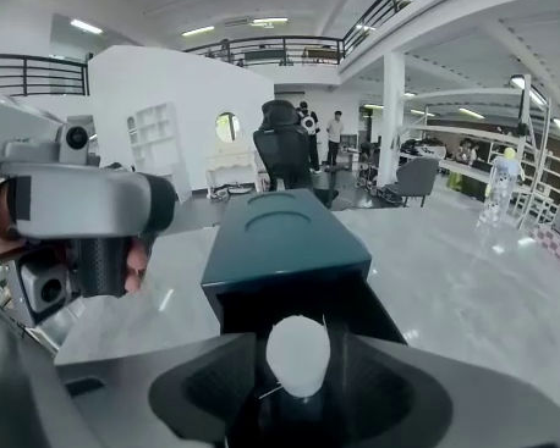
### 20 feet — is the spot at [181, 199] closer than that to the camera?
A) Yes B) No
A

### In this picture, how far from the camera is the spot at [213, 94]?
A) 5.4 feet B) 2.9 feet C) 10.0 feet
C

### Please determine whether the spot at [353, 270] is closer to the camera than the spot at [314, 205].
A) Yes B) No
A

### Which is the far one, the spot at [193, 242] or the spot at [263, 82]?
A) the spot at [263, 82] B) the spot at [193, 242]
A

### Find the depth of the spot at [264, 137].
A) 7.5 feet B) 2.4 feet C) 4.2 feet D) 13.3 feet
C

